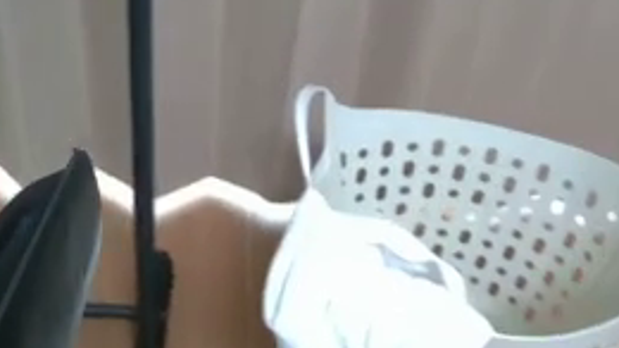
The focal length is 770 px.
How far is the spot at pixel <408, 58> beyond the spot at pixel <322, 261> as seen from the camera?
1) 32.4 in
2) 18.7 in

2

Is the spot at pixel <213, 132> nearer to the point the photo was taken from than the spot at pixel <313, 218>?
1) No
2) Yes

1

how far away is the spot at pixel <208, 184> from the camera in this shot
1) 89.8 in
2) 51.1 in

2

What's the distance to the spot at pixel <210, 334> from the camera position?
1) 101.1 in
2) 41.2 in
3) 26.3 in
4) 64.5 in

2

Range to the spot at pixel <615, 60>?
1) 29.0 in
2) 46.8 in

2

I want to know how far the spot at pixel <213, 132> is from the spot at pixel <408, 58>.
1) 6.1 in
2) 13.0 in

2

